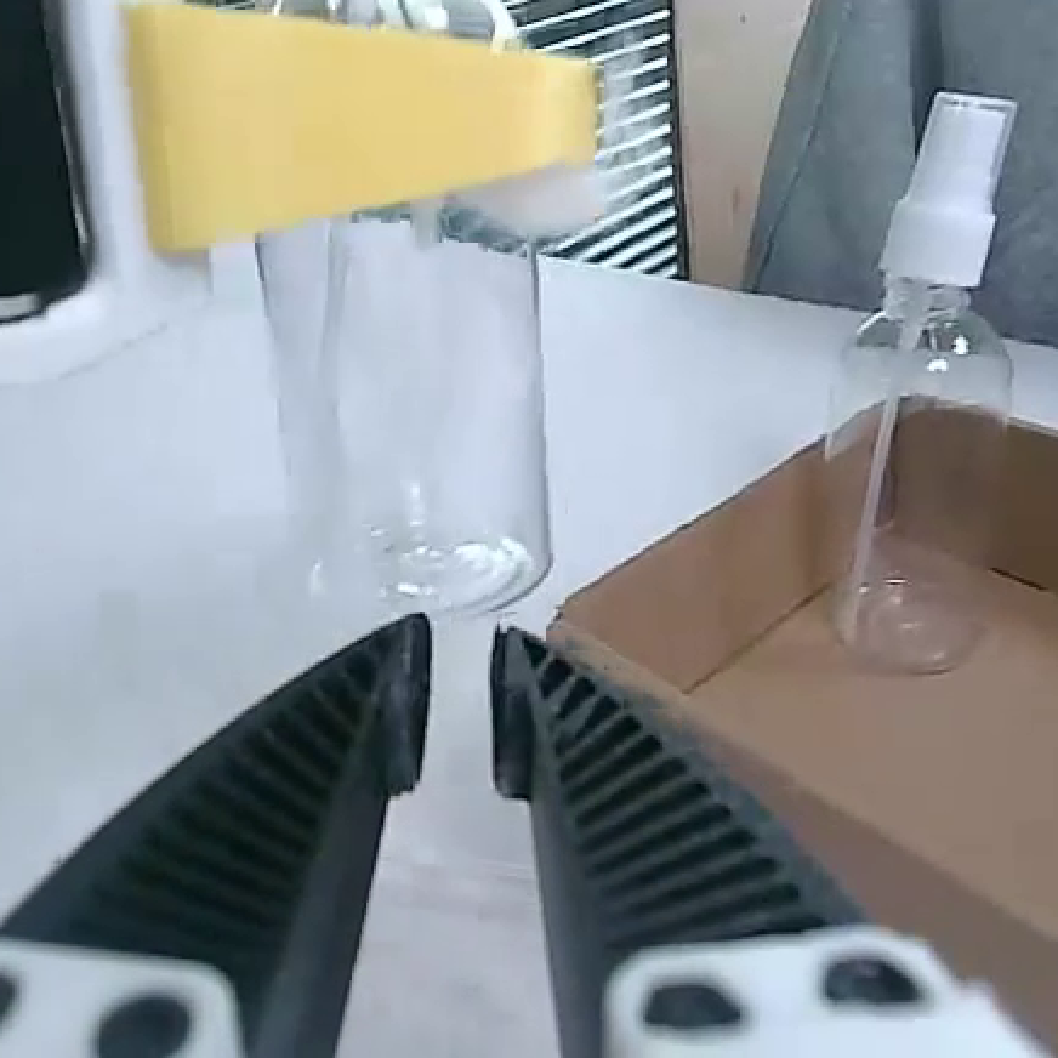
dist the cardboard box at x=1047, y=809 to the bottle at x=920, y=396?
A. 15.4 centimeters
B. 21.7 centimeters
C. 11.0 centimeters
C
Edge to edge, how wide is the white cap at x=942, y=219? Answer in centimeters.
2.0 centimeters
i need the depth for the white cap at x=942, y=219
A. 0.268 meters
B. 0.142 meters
A
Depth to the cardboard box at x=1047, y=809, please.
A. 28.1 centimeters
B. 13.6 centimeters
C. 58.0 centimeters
A
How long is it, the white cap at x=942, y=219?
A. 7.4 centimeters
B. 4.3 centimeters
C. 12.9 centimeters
B
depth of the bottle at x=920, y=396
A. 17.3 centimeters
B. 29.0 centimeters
B
